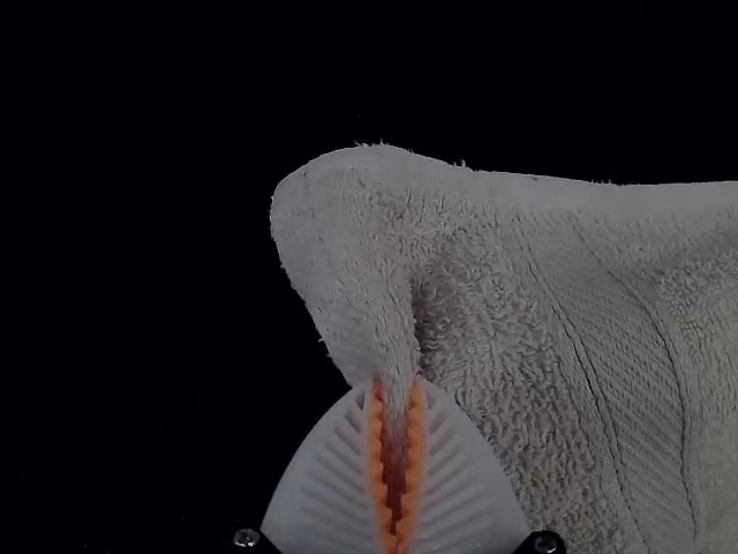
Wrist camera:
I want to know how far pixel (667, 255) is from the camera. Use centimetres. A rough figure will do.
17

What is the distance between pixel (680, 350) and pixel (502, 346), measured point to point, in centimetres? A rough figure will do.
5

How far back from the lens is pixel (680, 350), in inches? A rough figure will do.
6

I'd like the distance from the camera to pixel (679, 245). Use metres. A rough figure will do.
0.17

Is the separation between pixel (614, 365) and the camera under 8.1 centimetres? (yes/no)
no

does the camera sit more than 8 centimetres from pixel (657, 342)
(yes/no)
yes

